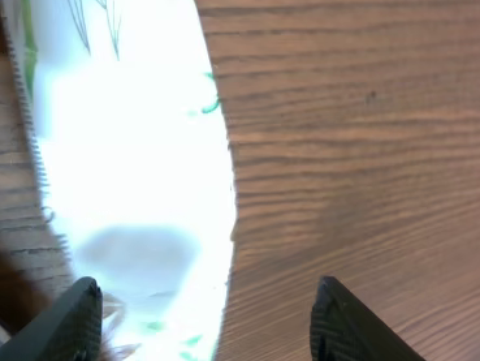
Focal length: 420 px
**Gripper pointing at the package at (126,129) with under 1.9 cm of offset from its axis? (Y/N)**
N

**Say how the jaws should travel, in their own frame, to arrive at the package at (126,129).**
left 1.9 cm, then up 2.6 cm, then forward 3.7 cm

